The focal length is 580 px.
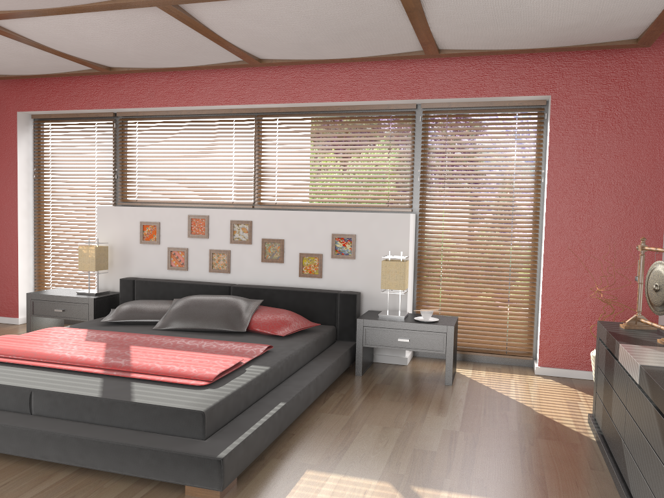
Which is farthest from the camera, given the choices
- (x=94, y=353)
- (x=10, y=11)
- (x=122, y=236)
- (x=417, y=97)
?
(x=122, y=236)

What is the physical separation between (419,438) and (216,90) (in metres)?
3.42

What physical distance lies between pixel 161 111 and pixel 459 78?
8.95 ft

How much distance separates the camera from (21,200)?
5.72 metres

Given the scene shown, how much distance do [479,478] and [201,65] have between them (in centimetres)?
373

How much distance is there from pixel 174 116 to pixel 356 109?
5.80 feet

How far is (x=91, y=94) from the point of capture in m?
5.37

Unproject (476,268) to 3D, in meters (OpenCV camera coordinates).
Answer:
(1.17, 0.15, 4.65)

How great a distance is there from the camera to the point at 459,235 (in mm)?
4736

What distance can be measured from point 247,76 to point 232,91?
0.18 meters

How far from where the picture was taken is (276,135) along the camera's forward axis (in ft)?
16.6

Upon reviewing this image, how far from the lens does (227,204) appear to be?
17.3ft

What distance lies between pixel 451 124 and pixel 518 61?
678 millimetres

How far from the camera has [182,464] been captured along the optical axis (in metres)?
2.36

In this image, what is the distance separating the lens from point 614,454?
272 centimetres

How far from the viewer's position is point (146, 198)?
546cm

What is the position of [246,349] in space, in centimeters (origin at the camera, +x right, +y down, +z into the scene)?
(-52, 61, 351)

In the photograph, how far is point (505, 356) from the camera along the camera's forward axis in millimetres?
4605

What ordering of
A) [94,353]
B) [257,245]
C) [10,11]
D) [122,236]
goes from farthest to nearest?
[122,236]
[257,245]
[10,11]
[94,353]

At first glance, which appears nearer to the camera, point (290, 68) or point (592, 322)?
point (592, 322)

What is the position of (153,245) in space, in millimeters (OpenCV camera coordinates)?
(-1603, -32, 5159)

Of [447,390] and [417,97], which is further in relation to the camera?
[417,97]

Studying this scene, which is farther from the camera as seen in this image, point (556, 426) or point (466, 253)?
point (466, 253)
